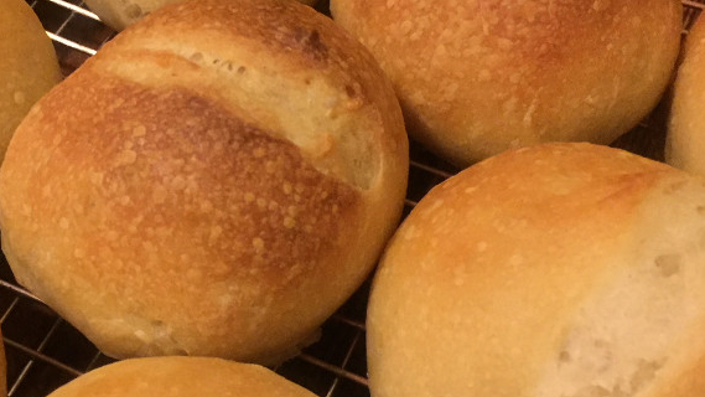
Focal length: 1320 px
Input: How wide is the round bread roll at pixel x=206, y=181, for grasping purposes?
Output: 8.7 cm
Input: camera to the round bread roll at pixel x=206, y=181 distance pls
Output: 26.5 cm
